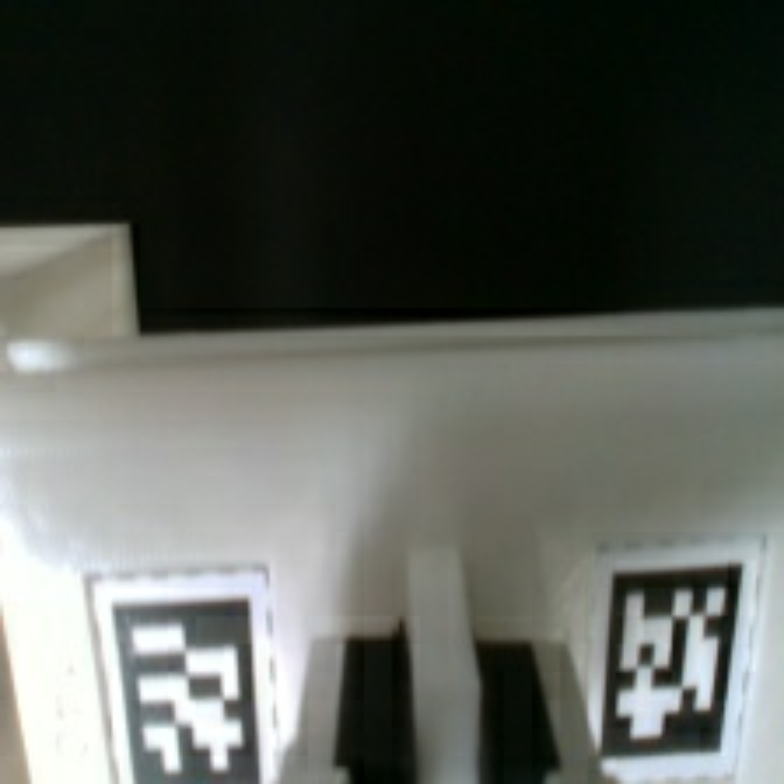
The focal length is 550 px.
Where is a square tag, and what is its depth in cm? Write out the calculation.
Position in the image: (187, 659)
Edges: (106, 682), (270, 676)
Apparent size = √((270 − 106)² + (682 − 676)²) = 164 px
Physical size ≈ 2.5 cm
Distance = focal length × physical size / apparent size = 550 × 2.5 / 164 = 8.4 cm
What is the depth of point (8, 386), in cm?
7.5
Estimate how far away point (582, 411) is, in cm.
7.8
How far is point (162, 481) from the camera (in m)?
0.08
